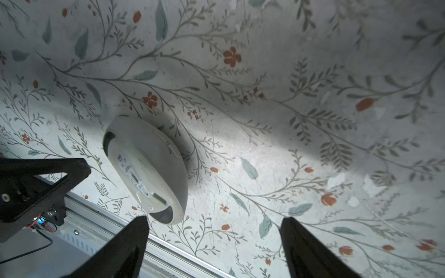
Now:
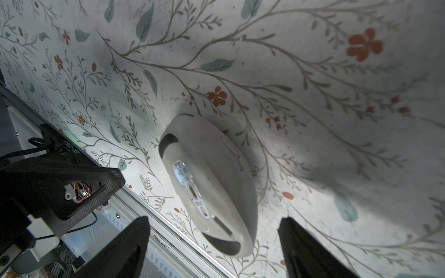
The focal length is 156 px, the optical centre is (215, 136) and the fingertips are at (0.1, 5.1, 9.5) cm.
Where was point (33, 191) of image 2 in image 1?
out of view
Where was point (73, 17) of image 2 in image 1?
[9, 39]
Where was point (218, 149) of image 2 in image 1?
[150, 138]
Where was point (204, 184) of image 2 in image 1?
[138, 166]
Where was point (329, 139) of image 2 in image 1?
[229, 121]
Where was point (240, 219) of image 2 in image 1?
[167, 185]
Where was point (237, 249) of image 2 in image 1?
[171, 214]
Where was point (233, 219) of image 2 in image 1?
[162, 187]
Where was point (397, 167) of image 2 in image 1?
[268, 133]
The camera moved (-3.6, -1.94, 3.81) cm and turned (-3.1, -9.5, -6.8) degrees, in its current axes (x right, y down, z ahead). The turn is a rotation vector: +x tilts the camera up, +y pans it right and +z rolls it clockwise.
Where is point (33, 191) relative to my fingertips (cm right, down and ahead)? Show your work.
Match in image 1: out of view, so can't triangulate
Depth ≈ 12.4 cm
Right of the camera ≈ -14.5 cm
Down from the camera ≈ 4.1 cm
Offset = (right, down, depth) − fingertips = (-14.5, 4.1, 12.4) − (0.1, 5.1, 9.5) = (-14.6, -1.0, 2.9) cm
Is that point where the fingertips would close? no
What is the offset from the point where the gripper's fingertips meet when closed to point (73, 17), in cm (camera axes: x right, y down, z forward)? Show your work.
Match in image 1: (9, 39)
Lens distortion: small
Without the rotation = (9, 39) rotated by (3.1, 9.5, 6.8) degrees = (73, 25)
Disparity in y = 25 − 17 = 8 px, too small to triangulate
Depth ≈ 17.6 cm
Right of the camera ≈ -16.1 cm
Down from the camera ≈ -12.5 cm
Offset = (right, down, depth) − fingertips = (-16.1, -12.5, 17.6) − (0.1, 5.1, 9.5) = (-16.2, -17.6, 8.1) cm
Is that point where the fingertips would close? no
